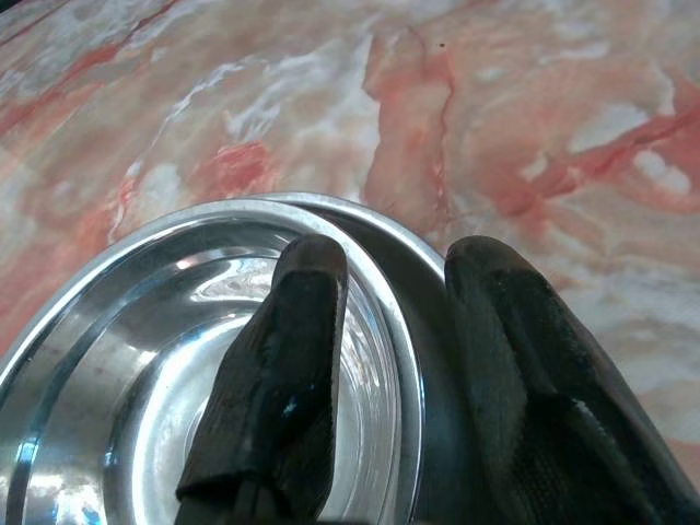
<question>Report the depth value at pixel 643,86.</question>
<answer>194 millimeters</answer>
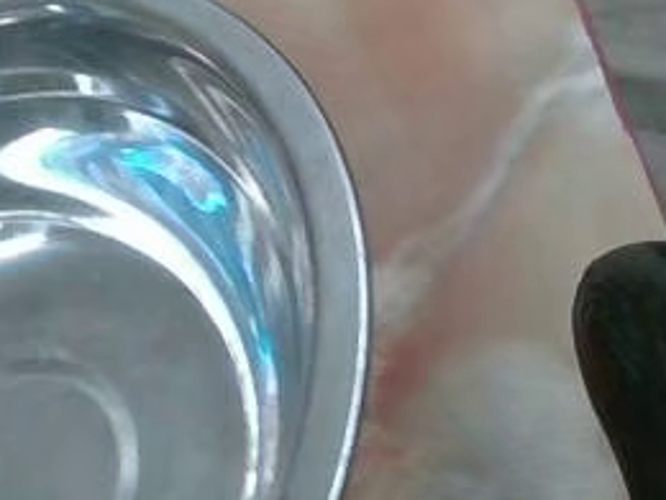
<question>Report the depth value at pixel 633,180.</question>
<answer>168 millimeters</answer>
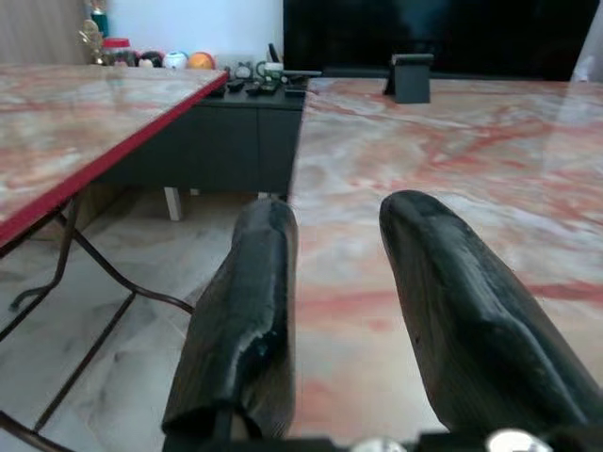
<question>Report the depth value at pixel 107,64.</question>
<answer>1382 millimeters</answer>
